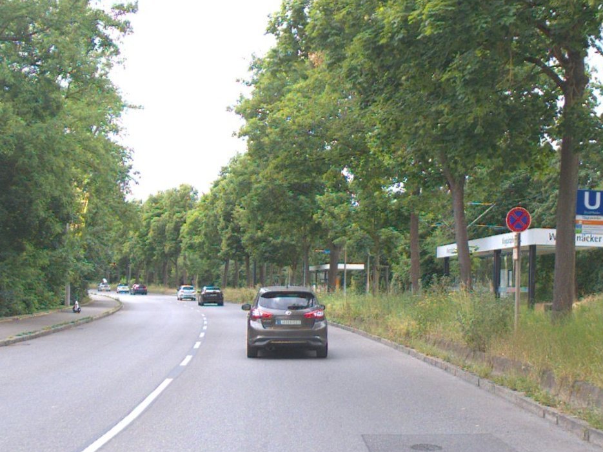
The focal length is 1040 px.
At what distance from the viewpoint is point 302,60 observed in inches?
716

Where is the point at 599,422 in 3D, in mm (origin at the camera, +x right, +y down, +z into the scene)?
(3099, 1944, 10663)

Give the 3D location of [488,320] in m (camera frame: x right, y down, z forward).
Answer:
(3.47, 1.67, 19.18)

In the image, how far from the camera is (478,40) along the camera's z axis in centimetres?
1557

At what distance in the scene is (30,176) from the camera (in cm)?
3677

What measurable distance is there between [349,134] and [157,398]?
63.0ft

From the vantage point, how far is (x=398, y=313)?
29145mm

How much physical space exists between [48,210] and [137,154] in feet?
108

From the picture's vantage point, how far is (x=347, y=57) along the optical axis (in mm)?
20959

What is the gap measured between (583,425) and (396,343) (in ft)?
51.7

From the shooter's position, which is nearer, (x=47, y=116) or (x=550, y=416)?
(x=550, y=416)

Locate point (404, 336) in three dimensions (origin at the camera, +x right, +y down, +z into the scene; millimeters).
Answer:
(2655, 2696, 26541)

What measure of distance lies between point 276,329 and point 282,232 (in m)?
42.1

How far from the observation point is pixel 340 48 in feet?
56.9

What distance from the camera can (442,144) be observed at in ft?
58.5

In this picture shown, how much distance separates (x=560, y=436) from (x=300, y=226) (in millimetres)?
48661

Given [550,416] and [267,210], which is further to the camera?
[267,210]

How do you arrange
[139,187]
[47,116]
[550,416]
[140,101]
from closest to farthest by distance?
[550,416]
[47,116]
[140,101]
[139,187]

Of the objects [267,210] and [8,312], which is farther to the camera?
[267,210]

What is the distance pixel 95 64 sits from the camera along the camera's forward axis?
39.2 metres

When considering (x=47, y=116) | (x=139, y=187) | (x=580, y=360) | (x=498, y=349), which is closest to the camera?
(x=580, y=360)

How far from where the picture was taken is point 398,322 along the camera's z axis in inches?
1133

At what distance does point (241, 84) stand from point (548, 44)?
41372 millimetres
